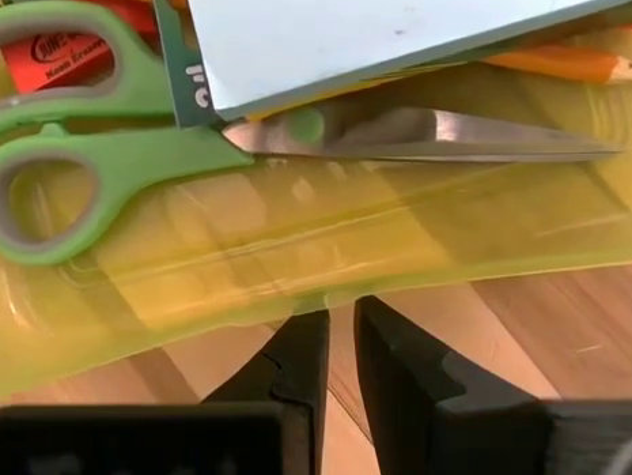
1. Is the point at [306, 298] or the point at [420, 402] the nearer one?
the point at [420, 402]
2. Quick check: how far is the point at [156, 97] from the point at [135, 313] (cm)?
Just about 7.0 centimeters.
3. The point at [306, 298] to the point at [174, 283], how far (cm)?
That's roughly 4.3 centimeters.
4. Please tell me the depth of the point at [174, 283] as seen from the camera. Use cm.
Roughly 14.1 centimeters.
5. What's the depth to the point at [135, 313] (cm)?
Maybe 14.4 centimeters.
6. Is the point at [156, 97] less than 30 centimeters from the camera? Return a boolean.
true
